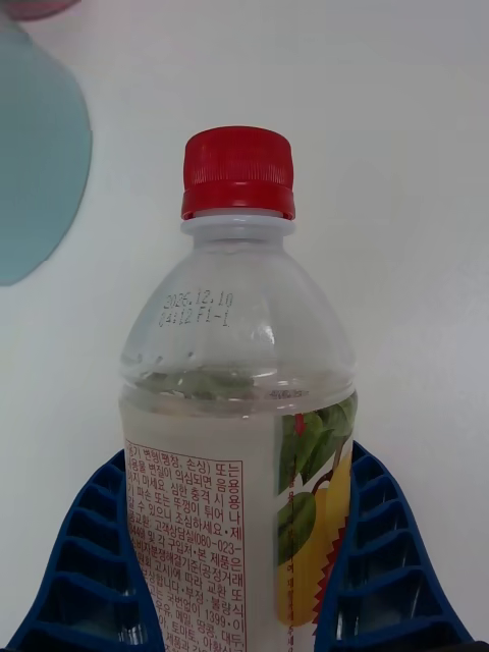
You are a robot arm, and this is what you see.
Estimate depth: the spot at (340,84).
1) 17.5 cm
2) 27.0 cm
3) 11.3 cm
1
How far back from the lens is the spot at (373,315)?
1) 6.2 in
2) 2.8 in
1
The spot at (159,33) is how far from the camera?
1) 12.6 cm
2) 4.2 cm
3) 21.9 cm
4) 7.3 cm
3
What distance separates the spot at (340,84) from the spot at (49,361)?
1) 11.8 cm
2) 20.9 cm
2
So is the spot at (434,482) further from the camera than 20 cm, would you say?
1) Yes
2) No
2
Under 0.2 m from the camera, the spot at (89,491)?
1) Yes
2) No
1
